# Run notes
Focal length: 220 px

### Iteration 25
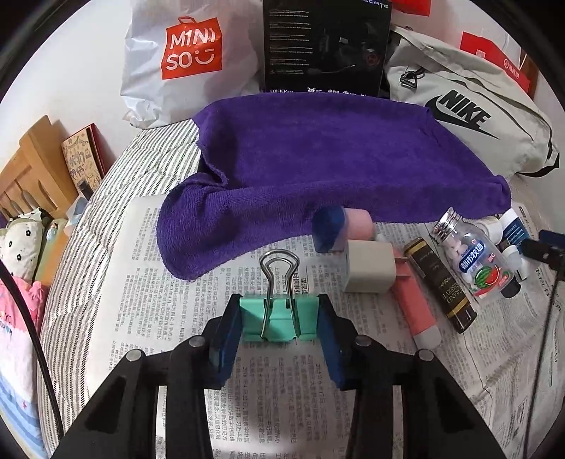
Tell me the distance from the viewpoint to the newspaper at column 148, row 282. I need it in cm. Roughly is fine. 13
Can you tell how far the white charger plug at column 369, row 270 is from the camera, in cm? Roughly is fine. 11
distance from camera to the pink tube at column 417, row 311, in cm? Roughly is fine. 11

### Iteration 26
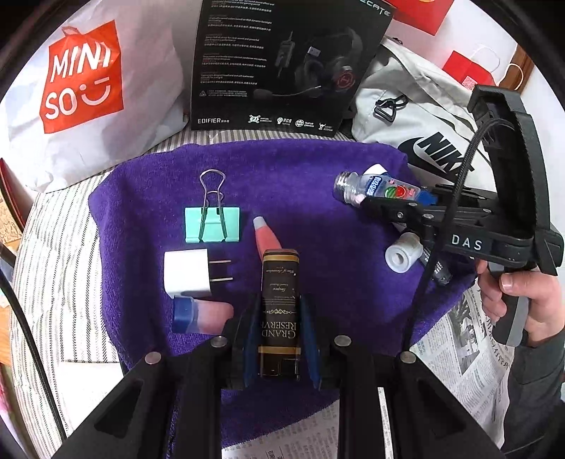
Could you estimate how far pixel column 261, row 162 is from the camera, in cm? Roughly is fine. 20
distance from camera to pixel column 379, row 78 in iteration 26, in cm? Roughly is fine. 21

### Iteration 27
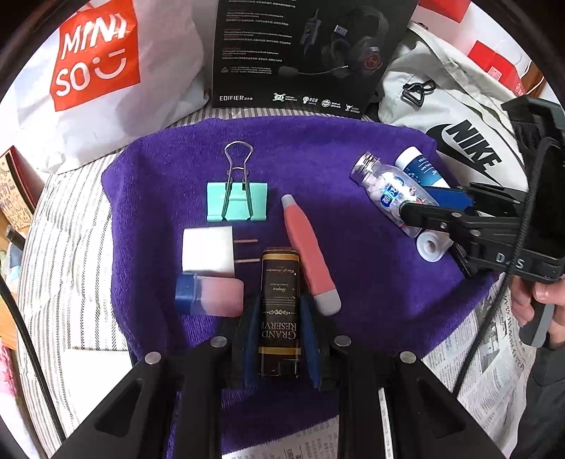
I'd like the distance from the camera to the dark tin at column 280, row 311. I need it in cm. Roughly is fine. 12
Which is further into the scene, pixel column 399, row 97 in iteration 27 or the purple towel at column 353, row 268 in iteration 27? pixel column 399, row 97 in iteration 27

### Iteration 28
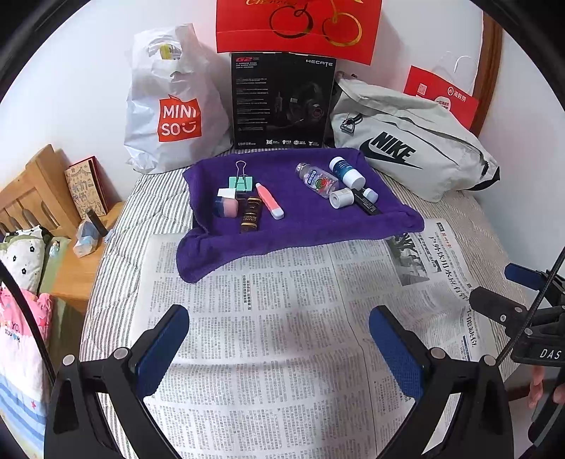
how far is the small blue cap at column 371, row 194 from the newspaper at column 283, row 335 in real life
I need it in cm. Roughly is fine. 28
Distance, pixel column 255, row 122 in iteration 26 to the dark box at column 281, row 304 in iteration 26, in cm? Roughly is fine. 23
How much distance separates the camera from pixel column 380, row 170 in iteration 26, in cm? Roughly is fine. 21
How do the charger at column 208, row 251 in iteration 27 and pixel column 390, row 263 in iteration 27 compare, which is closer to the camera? charger at column 208, row 251 in iteration 27
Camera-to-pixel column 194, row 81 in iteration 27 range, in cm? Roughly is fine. 17
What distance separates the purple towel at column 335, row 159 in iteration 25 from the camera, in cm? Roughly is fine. 20
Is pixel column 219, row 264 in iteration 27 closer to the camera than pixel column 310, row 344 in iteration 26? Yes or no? No
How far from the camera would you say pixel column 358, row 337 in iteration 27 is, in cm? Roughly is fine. 13
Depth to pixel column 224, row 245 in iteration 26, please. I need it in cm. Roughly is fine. 16
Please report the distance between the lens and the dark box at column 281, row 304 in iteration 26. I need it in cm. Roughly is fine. 12
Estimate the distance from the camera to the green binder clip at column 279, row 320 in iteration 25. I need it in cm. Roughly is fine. 11
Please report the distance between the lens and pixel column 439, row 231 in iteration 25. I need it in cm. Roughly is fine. 14
